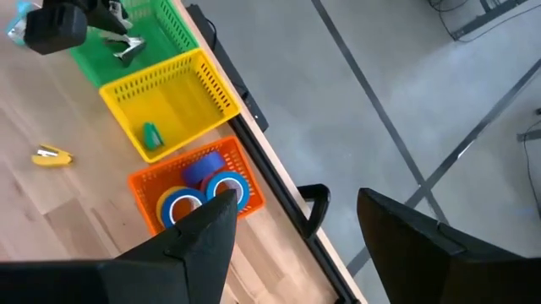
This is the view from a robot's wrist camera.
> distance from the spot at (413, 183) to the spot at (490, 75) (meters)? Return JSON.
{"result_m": 1.619}
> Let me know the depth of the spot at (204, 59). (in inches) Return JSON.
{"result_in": 16.0}
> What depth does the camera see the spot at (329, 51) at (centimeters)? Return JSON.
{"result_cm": 174.8}
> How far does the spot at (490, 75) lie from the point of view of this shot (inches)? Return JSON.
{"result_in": 101.0}
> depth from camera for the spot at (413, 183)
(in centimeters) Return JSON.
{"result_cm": 183.8}
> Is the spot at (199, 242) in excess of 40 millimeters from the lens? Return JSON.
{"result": true}
